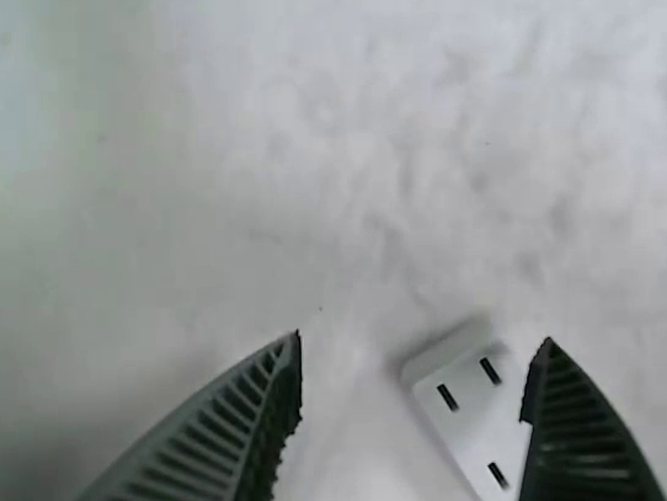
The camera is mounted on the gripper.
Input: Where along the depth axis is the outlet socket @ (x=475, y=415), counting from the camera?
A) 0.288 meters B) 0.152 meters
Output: B) 0.152 meters
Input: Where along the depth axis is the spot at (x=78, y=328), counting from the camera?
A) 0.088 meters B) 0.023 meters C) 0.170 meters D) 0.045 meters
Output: C) 0.170 meters
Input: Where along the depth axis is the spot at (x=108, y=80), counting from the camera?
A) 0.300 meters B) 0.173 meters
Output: B) 0.173 meters
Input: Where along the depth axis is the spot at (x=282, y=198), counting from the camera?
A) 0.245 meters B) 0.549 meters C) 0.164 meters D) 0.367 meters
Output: C) 0.164 meters
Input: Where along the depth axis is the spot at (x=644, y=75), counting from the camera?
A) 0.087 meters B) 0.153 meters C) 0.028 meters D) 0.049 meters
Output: B) 0.153 meters
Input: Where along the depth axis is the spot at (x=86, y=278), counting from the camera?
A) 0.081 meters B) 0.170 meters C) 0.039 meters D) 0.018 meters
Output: B) 0.170 meters
